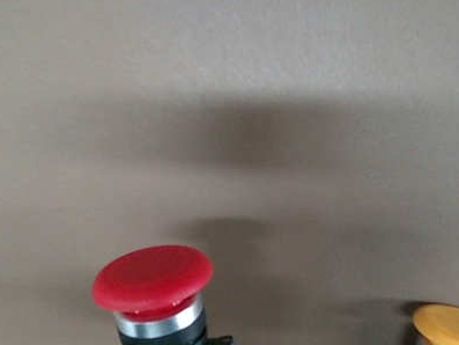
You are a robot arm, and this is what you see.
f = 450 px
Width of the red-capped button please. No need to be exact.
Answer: 4 centimetres.
